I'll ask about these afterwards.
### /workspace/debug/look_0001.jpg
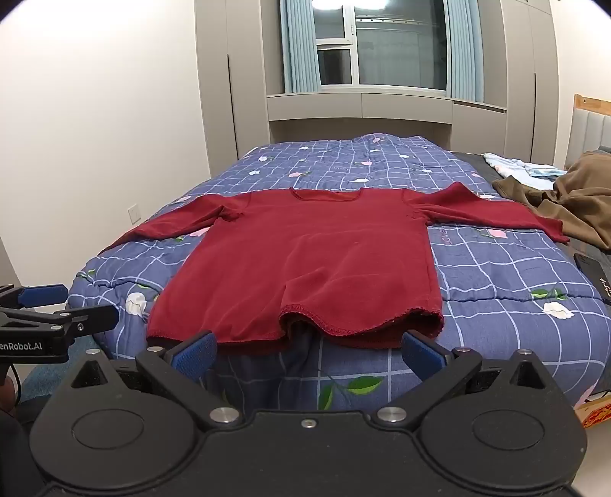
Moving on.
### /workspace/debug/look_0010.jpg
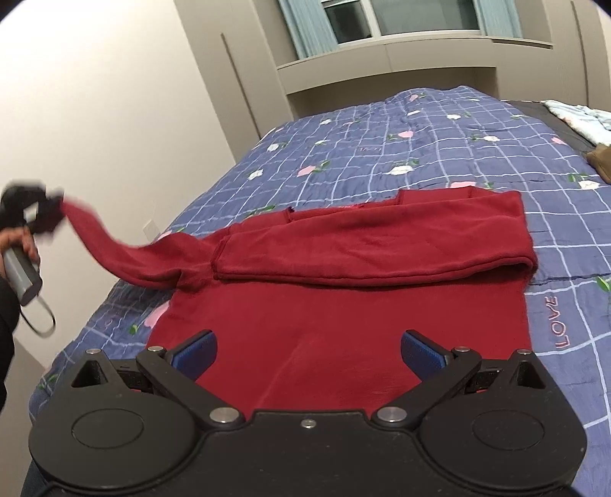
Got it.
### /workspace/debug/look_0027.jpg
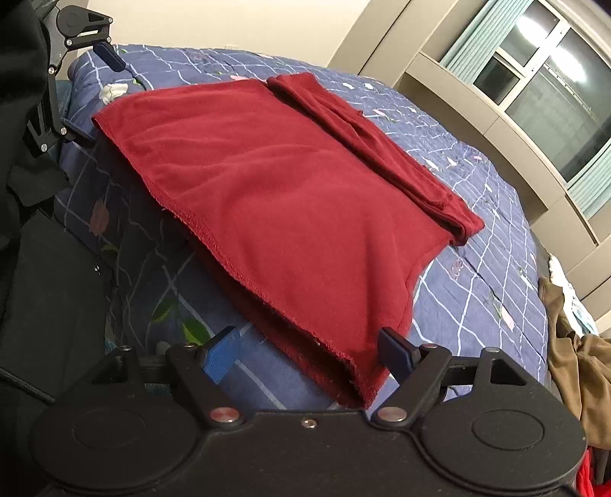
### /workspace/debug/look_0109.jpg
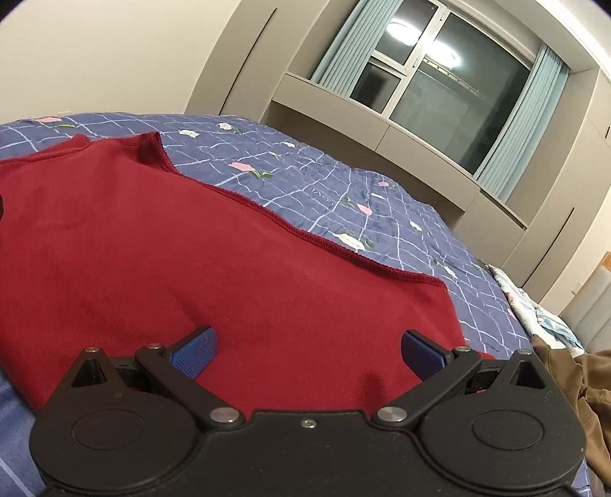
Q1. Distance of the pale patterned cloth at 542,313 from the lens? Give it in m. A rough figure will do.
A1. Roughly 0.82 m from the viewpoint.

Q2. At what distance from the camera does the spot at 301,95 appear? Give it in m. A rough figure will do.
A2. Maybe 1.48 m.

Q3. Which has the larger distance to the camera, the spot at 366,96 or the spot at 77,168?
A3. Farther: the spot at 366,96

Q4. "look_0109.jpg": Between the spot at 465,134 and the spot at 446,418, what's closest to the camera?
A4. The spot at 446,418, it seems.

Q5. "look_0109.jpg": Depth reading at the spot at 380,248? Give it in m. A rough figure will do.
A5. It's roughly 0.43 m from the lens.

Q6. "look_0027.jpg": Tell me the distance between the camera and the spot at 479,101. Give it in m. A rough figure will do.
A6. It's 1.40 m away.

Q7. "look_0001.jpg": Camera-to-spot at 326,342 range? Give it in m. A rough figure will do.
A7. Approximately 0.28 m.

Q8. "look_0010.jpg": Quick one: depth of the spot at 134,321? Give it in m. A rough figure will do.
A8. It's about 0.37 m away.

